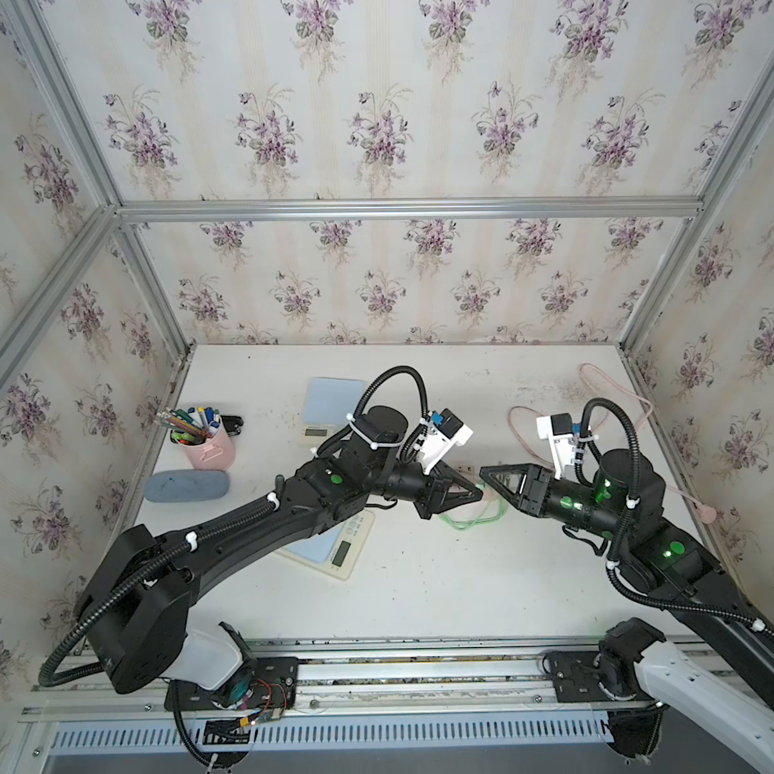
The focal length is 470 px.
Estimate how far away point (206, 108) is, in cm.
83.9
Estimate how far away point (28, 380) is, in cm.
75.0
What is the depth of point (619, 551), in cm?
54.2
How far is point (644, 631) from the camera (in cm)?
66.9
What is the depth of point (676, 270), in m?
1.065
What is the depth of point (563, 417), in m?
0.649
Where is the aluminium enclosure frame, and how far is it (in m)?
(697, 210), 0.960 m
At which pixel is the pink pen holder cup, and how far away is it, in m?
(217, 452), 0.924 m
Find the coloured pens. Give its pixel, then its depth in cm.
(192, 425), 94.0 cm
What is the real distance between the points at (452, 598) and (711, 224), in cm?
91.0
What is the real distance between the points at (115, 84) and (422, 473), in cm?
82.7
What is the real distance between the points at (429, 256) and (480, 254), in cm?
11.8
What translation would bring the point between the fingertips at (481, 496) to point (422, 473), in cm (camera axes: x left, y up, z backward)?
9.1, 4.3, 4.5
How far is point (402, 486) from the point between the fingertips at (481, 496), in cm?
13.5
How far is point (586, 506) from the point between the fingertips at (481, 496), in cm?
15.7
